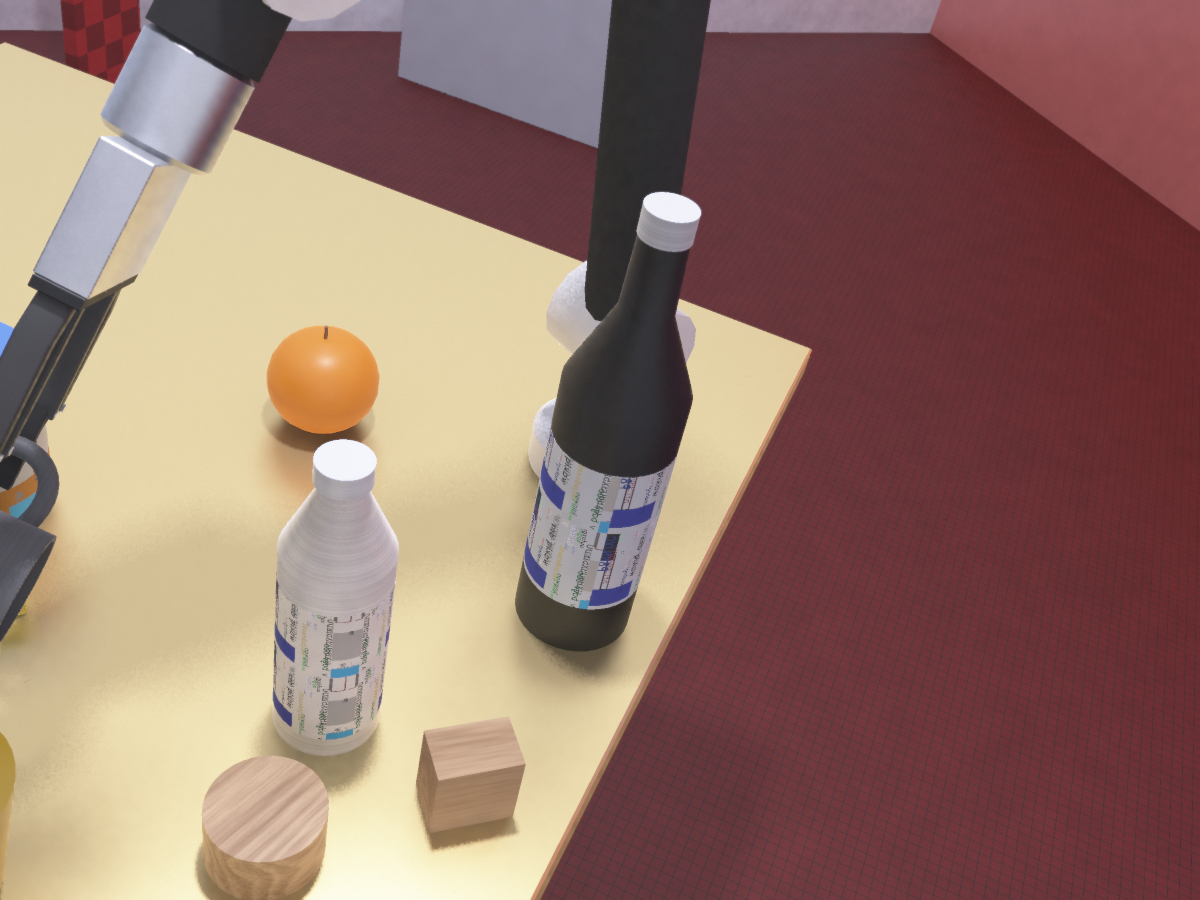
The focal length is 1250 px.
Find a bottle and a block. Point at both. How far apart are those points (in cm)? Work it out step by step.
Bottle: at (612, 447), depth ≈ 68.9 cm
Block: at (469, 773), depth ≈ 65.5 cm
Difference in the image plane ≈ 18.7 cm
Depth difference = 68.9 − 65.5 = 3.4 cm
Total distance = √(difference in the image plane² + depth difference²) = √(18.7² + 3.4²) = 19.0 cm
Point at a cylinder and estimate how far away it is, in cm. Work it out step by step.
Location: (264, 827)
Edge pixels: (202, 828), (326, 828)
Apparent size = 326 − 202 = 124 px
True size ≈ 6.0 cm
Distance from the camera = focal length × true size ÷ apparent size = 1250 × 6.0 ÷ 124 = 60.5 cm
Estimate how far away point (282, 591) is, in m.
0.636
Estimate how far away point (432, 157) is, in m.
2.930
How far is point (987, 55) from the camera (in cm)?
401.8
